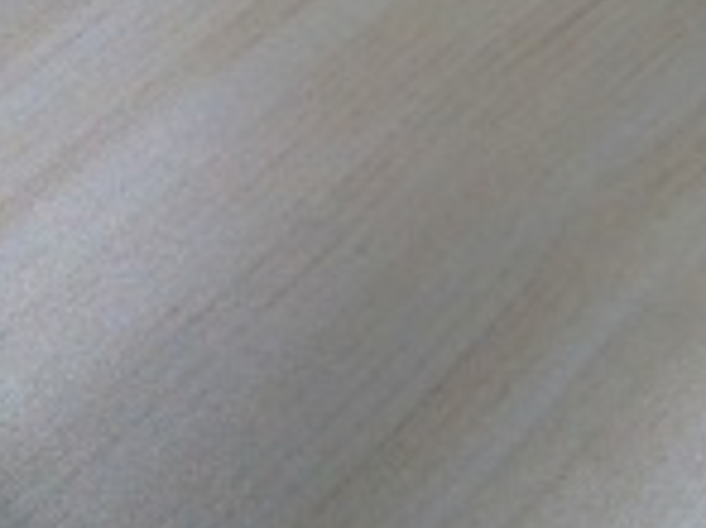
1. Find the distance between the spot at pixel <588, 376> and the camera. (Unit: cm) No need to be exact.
about 11 centimetres
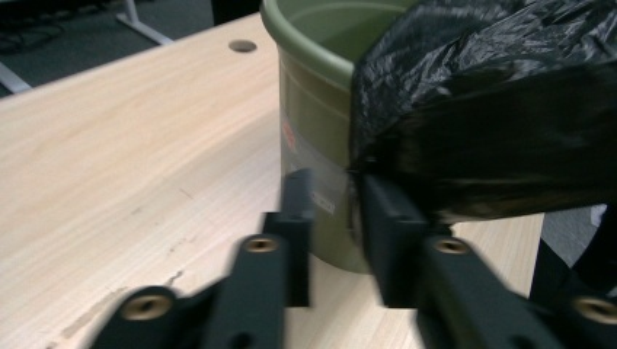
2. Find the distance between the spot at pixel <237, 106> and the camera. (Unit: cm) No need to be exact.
about 43 centimetres
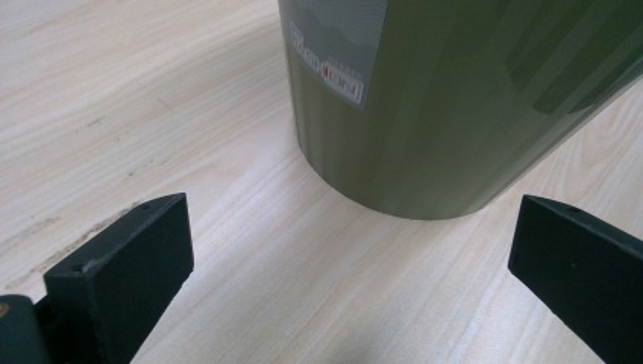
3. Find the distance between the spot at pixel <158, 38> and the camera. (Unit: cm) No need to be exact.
about 29 centimetres
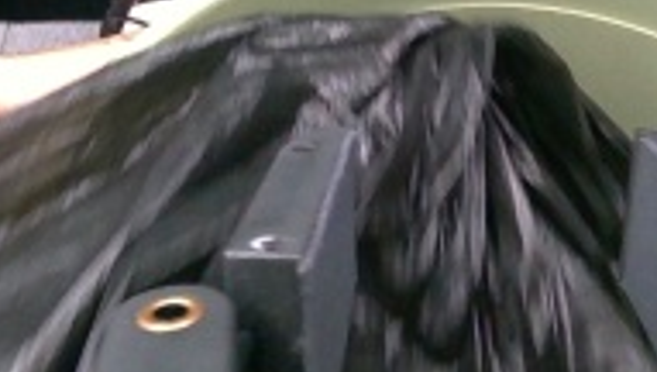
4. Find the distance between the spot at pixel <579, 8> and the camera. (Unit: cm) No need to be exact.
about 24 centimetres
